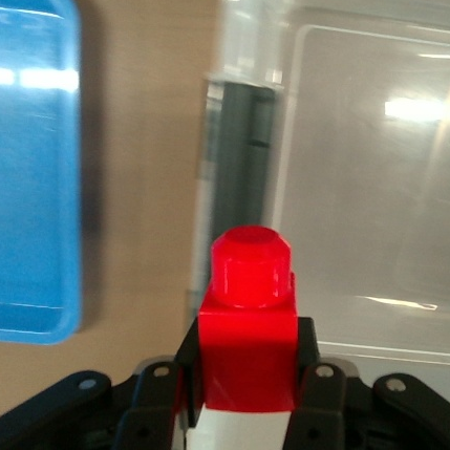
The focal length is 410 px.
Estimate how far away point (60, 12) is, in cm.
32.6
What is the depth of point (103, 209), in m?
0.39
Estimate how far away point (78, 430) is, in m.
0.10
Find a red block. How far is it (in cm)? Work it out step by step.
Location: (248, 318)
Opposite edges: (248, 227), (248, 411)
Span in pixels = 411 - 227 = 184 px
Physical span ≈ 6.1 cm
Distance from the camera = focal length · physical span / span in pixels = 410 · 6.1 / 184 = 13.6 cm
